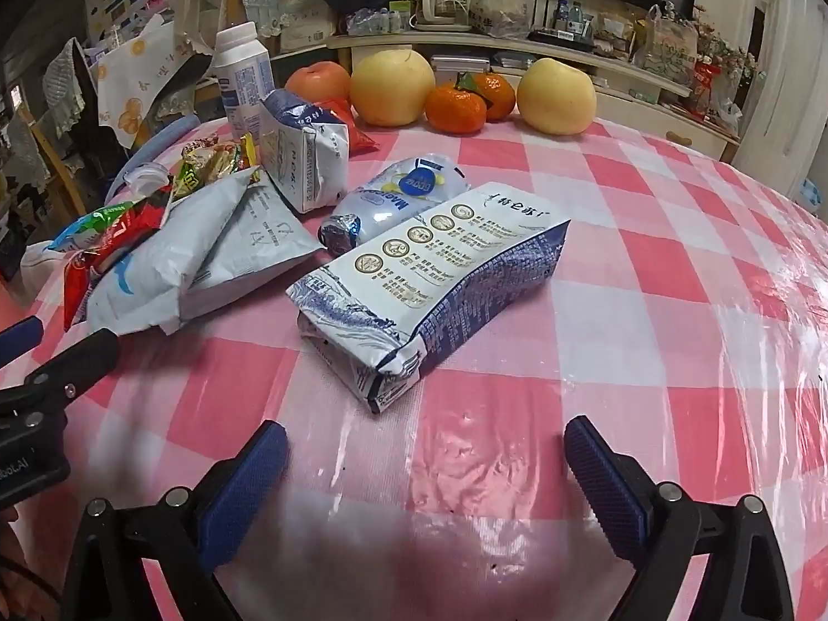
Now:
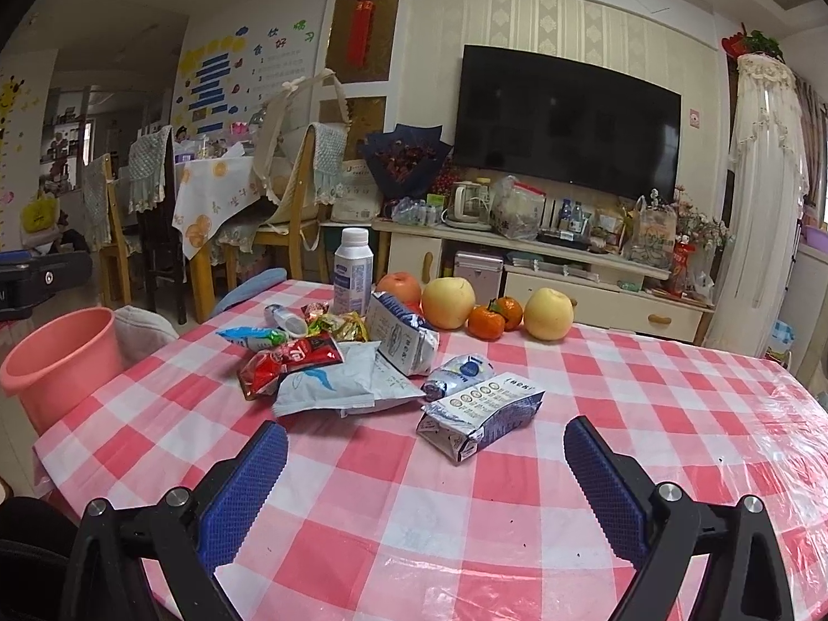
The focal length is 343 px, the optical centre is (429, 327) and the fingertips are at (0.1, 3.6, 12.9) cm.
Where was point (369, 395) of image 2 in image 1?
[172, 290]
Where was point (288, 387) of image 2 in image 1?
[92, 304]
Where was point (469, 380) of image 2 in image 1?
[412, 204]
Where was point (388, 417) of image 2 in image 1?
[256, 309]
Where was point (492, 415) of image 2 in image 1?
[454, 288]
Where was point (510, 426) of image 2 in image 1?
[500, 301]
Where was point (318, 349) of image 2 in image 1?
[137, 218]
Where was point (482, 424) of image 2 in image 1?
[422, 324]
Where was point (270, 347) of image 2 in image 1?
[96, 239]
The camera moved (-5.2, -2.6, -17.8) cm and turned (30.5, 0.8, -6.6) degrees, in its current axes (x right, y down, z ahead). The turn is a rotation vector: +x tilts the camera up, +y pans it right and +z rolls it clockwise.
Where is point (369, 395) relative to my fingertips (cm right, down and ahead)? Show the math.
In image 1: (172, 290)
Lens distortion: too large to triangulate
Depth by eye ≈ 27.7 cm
Right of the camera = (x − centre x) × depth ÷ focal length = (369 − 429) × 27.7 ÷ 343 = -4.8 cm
Down from the camera = (y − centre y) × depth ÷ focal length = (395 − 327) × 27.7 ÷ 343 = 5.5 cm
Offset = (right, down, depth) − fingertips = (-4.8, 5.5, 27.7) − (0.1, 3.6, 12.9) = (-4.9, 1.9, 14.8) cm
Between the fingers? no
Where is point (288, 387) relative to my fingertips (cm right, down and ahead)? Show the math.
In image 1: (92, 304)
Lens distortion: too large to triangulate
Depth by eye ≈ 28.2 cm
Right of the camera ≈ -12.5 cm
Down from the camera ≈ 5.3 cm
Offset = (right, down, depth) − fingertips = (-12.5, 5.3, 28.2) − (0.1, 3.6, 12.9) = (-12.6, 1.7, 15.3) cm
Between the fingers? no
